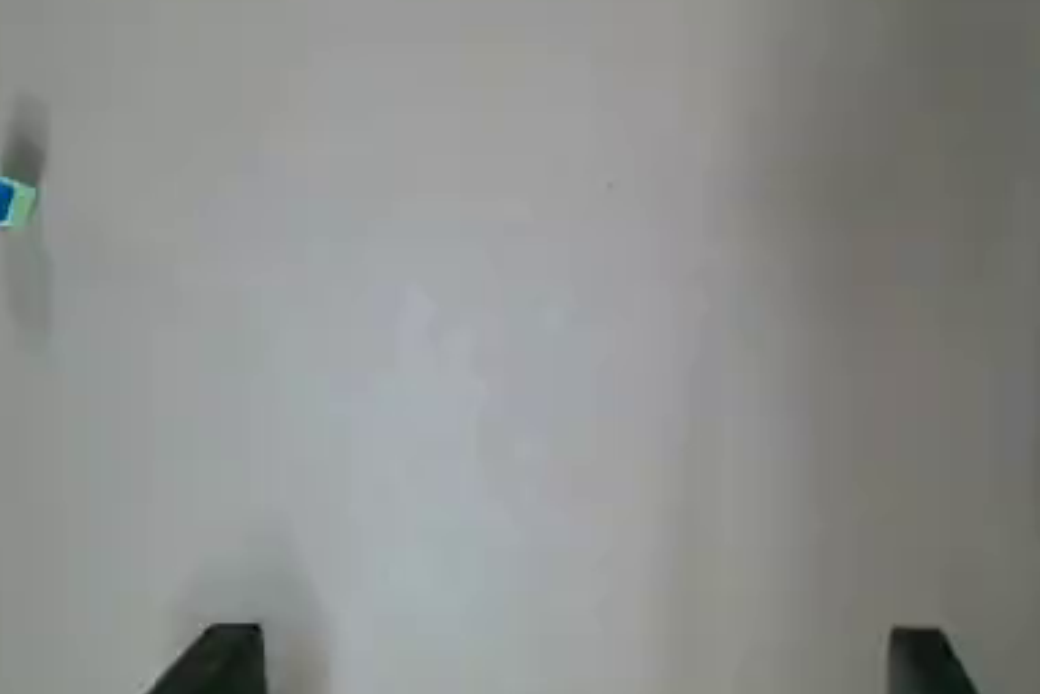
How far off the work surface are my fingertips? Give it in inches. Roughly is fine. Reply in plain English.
The tips are 16 inches up.

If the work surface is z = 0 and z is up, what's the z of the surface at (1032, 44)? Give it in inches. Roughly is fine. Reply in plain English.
Its height is 0 inches.

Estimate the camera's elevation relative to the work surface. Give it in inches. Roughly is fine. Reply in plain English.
It's 22 inches up.

